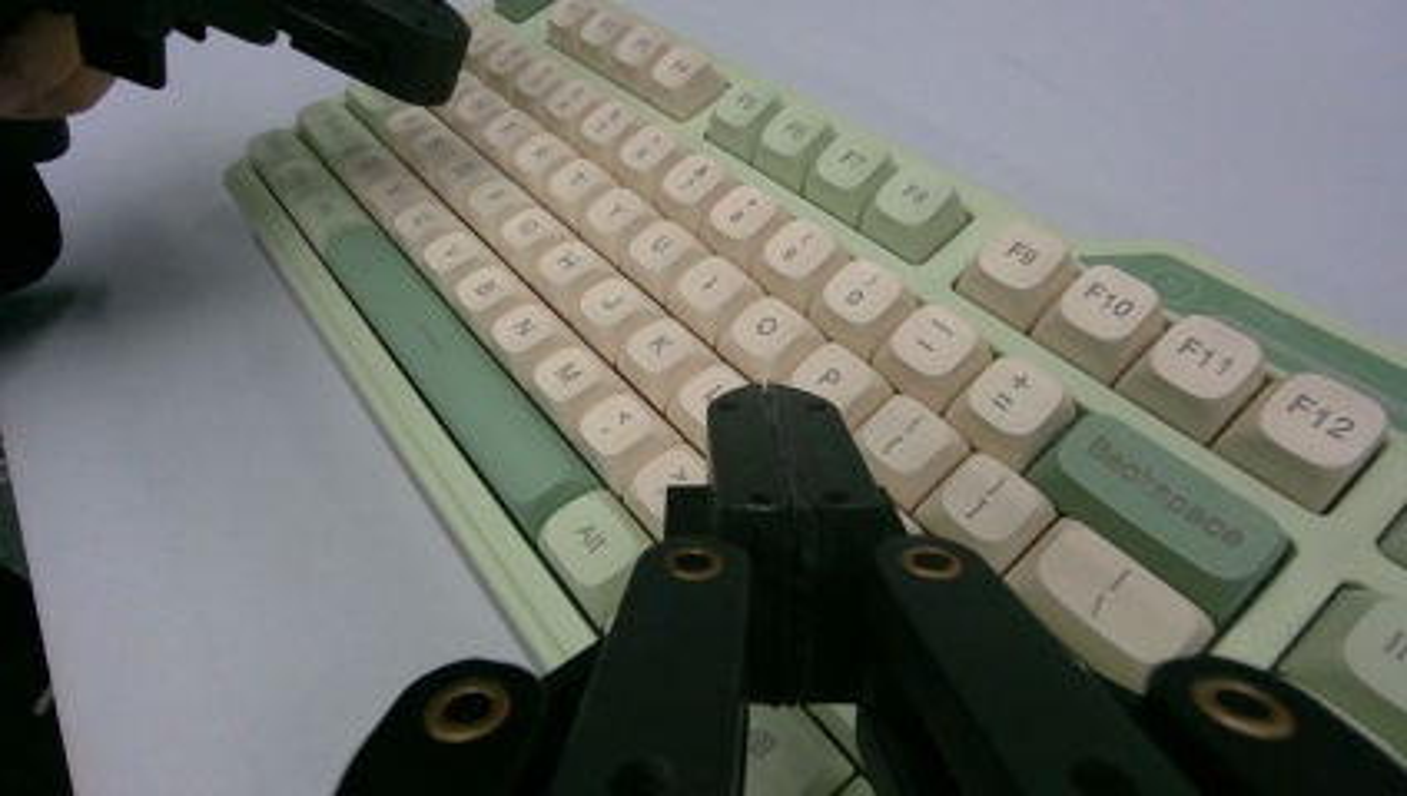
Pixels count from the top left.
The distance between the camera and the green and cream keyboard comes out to 7.0 inches.
